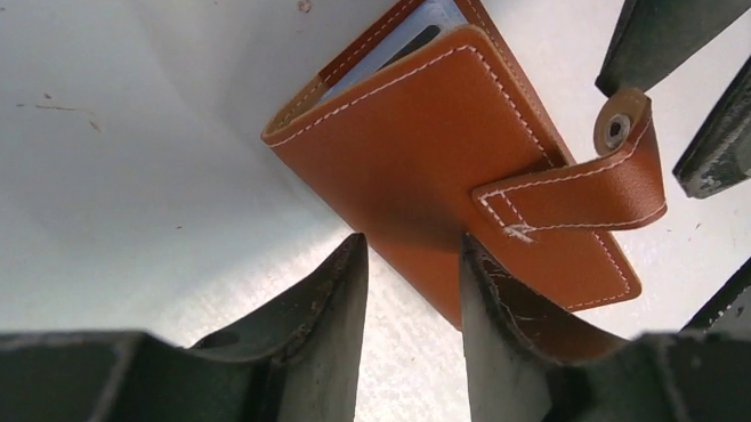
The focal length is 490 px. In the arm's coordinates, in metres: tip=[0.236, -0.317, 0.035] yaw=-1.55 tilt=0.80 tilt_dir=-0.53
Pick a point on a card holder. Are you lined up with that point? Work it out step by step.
Card holder: pixel (433, 155)
Going straight down, the gripper lands at: (410, 242)
Error right in the image ≈ -0.003 m
Error up in the image ≈ 0.029 m
Image right, in the arm's axes = (cos(yaw), sin(yaw)) = (cos(-1.55), sin(-1.55)) = (0.021, -1.000)
Image up, in the arm's axes = (-sin(yaw), cos(yaw)) = (1.000, 0.021)
Move = error right * image right + error up * image up = -0.003 * (0.021, -1.000) + 0.029 * (1.000, 0.021) = (0.029, 0.004) m
Target = tip + move = (0.236, -0.317) + (0.029, 0.004) = (0.265, -0.313) m
Distance to move = sqrt(0.029^2 + 0.004^2) = 0.029 m
Lined up (within 0.02 m)? 0.029 >= 0.02, so no
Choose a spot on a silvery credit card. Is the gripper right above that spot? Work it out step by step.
Silvery credit card: pixel (436, 17)
Going straight down, the gripper lands at: (410, 242)
Error right in the image ≈ 0.013 m
Error up in the image ≈ 0.067 m
Image right, in the arm's axes = (cos(yaw), sin(yaw)) = (cos(-1.55), sin(-1.55)) = (0.021, -1.000)
Image up, in the arm's axes = (-sin(yaw), cos(yaw)) = (1.000, 0.021)
Move = error right * image right + error up * image up = 0.013 * (0.021, -1.000) + 0.067 * (1.000, 0.021) = (0.067, -0.012) m
Target = tip + move = (0.236, -0.317) + (0.067, -0.012) = (0.303, -0.329) m
Distance to move = sqrt(0.067^2 + (-0.012)^2) = 0.068 m
Lined up (within 0.02 m)? 0.068 >= 0.02, so no
